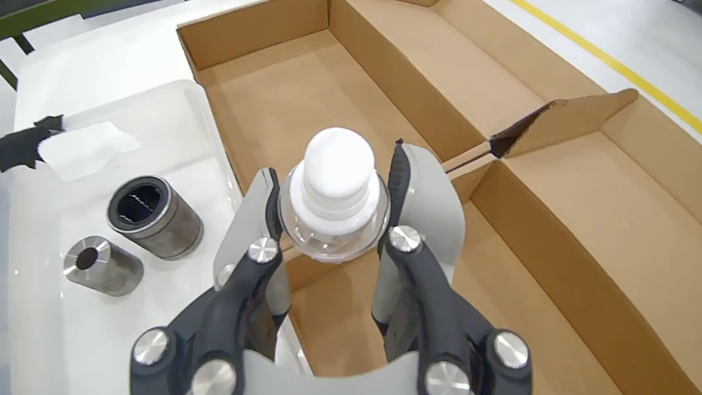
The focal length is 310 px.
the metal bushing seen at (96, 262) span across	36 millimetres.
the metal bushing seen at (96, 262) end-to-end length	59 millimetres.
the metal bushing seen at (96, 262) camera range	231 millimetres.
